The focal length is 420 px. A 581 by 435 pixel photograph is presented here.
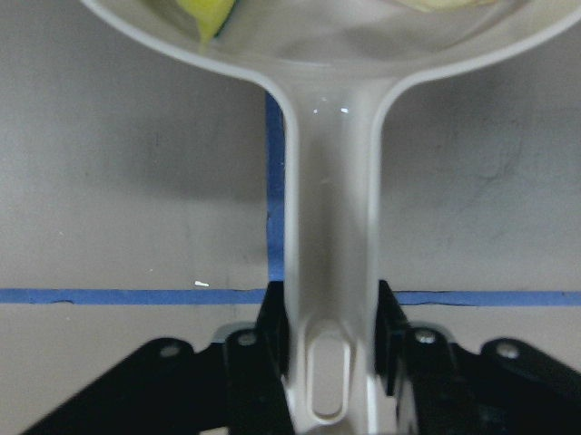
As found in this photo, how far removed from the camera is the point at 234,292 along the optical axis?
9.50 inches

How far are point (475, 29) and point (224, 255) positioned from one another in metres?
0.16

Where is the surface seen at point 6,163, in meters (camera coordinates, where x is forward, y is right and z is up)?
(0.221, -0.152, 0.028)

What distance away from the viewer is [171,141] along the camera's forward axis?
220 mm

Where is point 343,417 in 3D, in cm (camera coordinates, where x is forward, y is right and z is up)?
(14.7, 1.7, -7.1)

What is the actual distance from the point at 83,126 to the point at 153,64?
49 millimetres

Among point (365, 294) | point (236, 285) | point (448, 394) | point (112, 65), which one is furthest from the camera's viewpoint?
point (236, 285)

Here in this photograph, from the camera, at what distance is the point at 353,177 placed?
0.15m

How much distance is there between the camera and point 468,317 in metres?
0.25

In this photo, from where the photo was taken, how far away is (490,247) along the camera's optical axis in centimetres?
23.6

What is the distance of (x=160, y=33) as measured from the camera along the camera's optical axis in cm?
16.2

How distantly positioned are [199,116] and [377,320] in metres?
0.14

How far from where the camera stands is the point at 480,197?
0.23 m

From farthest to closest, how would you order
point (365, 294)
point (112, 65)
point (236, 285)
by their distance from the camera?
point (236, 285) > point (112, 65) > point (365, 294)

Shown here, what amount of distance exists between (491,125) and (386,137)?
56 millimetres

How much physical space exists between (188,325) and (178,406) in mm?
153

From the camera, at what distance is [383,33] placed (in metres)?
0.18

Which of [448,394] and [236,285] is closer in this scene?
[448,394]

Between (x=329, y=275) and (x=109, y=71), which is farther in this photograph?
(x=109, y=71)

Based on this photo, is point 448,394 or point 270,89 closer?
point 448,394

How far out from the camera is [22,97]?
0.21 meters

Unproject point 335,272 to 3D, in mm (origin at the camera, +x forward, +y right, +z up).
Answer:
(155, 15, -21)

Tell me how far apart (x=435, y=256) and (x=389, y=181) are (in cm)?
5.1
